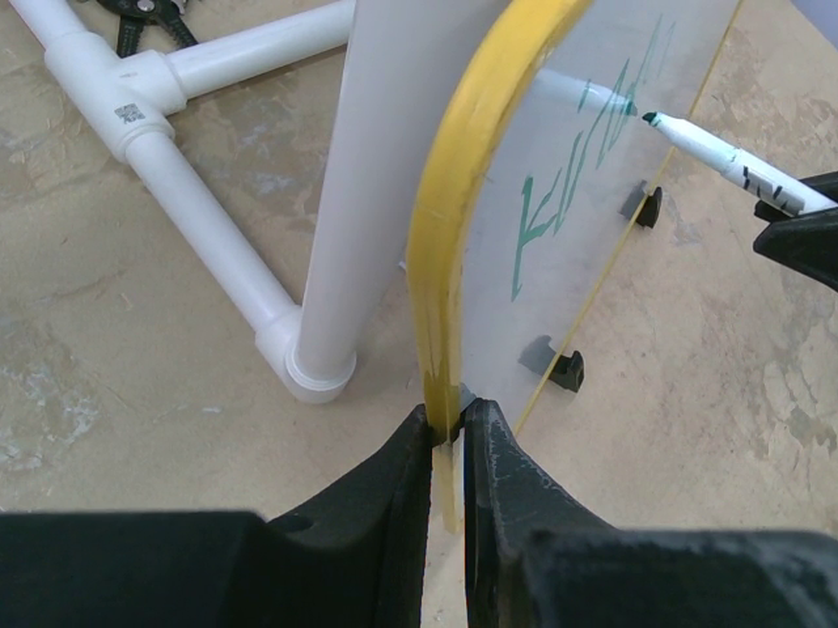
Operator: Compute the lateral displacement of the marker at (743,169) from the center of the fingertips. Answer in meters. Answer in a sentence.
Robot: The side-to-side move that centers the gripper on the marker at (743,169) is 0.088 m to the right.
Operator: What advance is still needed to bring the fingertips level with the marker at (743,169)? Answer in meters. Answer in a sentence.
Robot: The fingertips would draw even with the marker at (743,169) after a forward move of 0.070 m.
